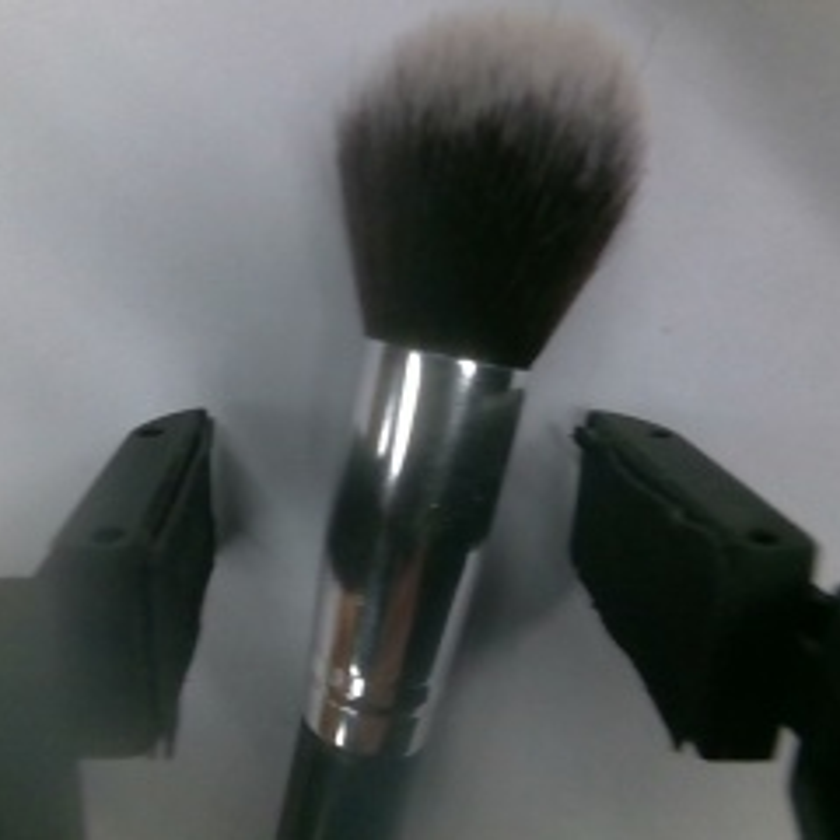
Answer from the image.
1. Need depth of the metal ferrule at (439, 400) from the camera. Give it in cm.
Depth: 8.9 centimeters.
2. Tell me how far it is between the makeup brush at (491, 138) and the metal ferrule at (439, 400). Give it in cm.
~2.9 centimeters
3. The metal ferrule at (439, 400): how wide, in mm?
roughly 18 millimeters
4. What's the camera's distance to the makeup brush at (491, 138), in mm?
Depth: 77 millimeters.
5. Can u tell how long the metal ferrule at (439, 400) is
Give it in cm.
5.2 centimeters.
